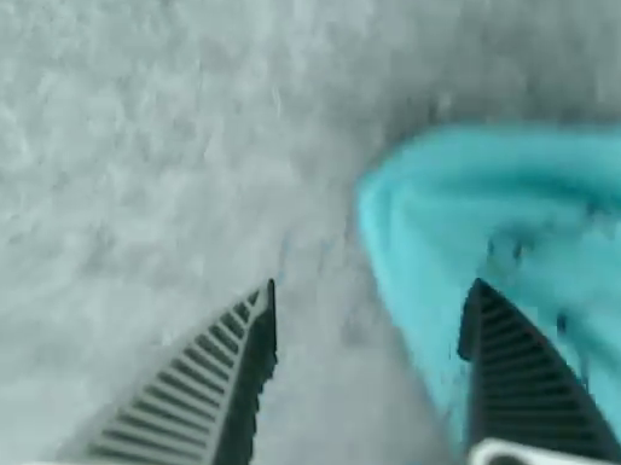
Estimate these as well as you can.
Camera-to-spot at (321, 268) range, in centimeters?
20.7

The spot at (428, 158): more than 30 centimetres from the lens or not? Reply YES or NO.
NO

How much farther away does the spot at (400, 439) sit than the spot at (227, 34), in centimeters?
3.2

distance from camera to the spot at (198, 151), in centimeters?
19.7

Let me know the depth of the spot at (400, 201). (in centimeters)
19.1

